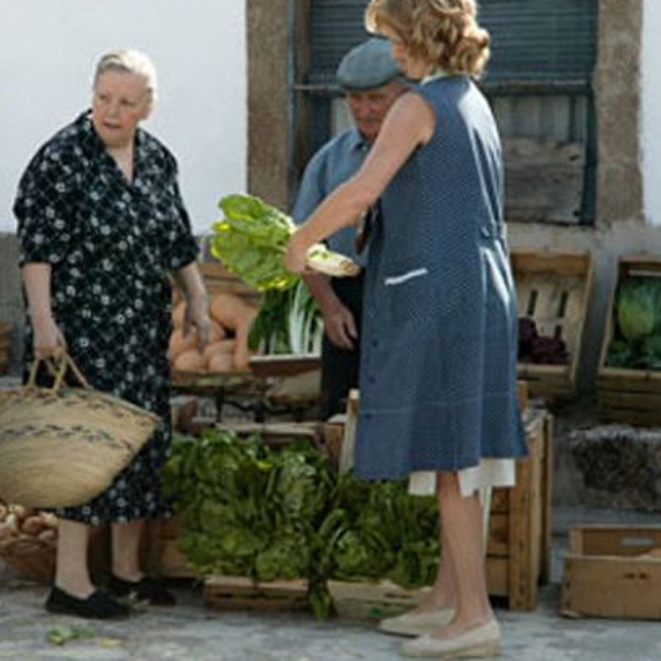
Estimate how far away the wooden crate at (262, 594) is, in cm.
660.2
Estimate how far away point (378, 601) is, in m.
6.45
